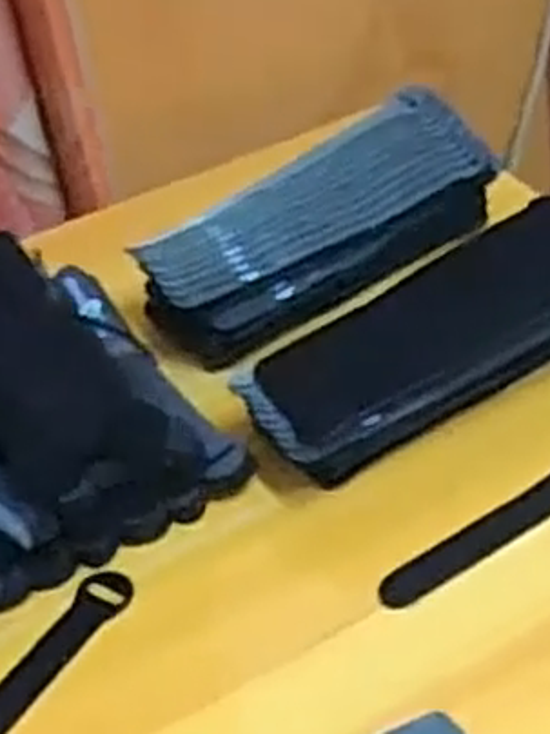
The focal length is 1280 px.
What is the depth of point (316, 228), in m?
0.677
